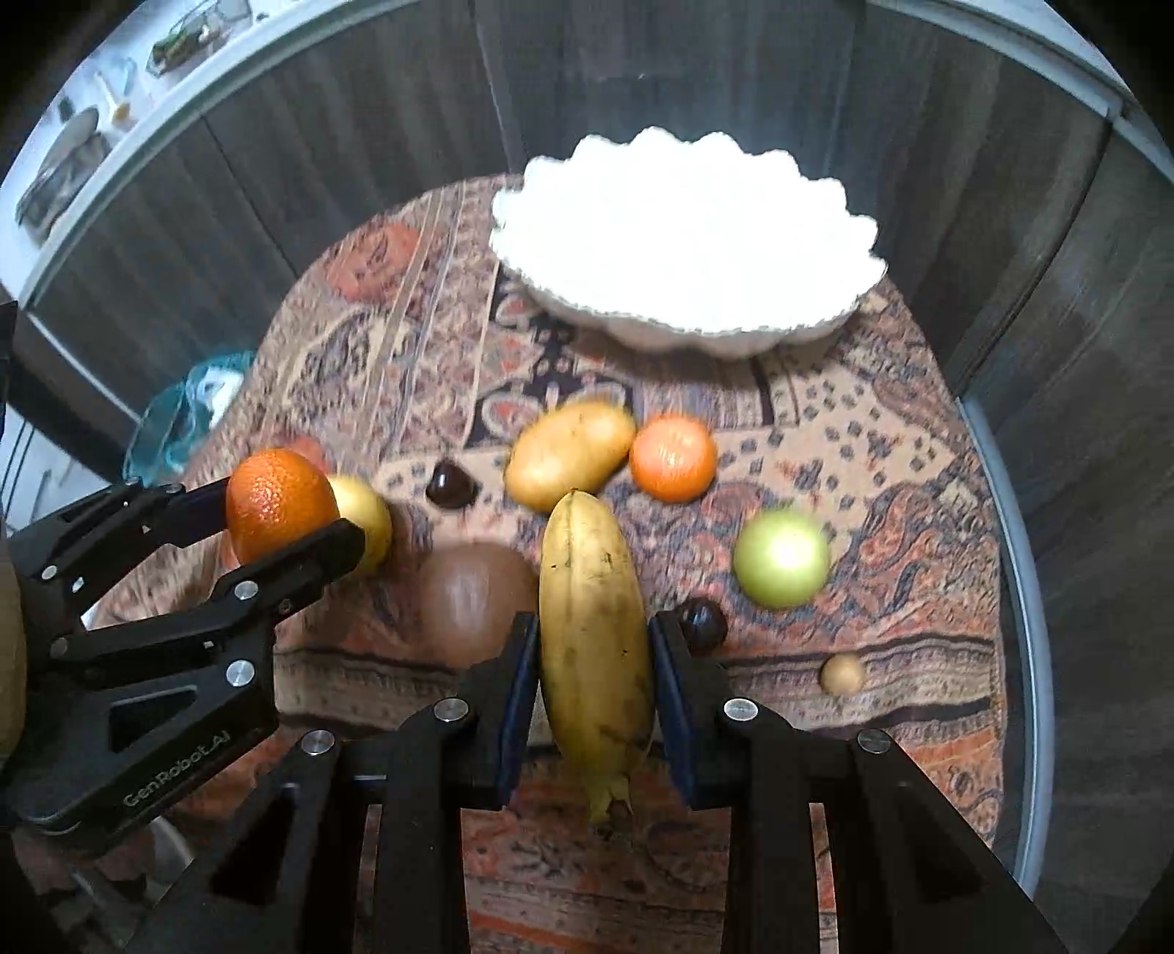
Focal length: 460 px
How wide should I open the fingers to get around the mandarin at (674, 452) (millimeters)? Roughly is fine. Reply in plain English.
For the mandarin at (674, 452), the width is 46 millimetres.
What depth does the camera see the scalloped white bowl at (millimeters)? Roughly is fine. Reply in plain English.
In camera coordinates, the scalloped white bowl has a depth of 316 millimetres.
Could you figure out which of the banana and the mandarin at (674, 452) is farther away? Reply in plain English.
Between the banana and the mandarin at (674, 452), the more distant from the lens is the mandarin.
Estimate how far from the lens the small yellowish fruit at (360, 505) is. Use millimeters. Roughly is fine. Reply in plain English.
The depth at the small yellowish fruit at (360, 505) is 218 millimetres.
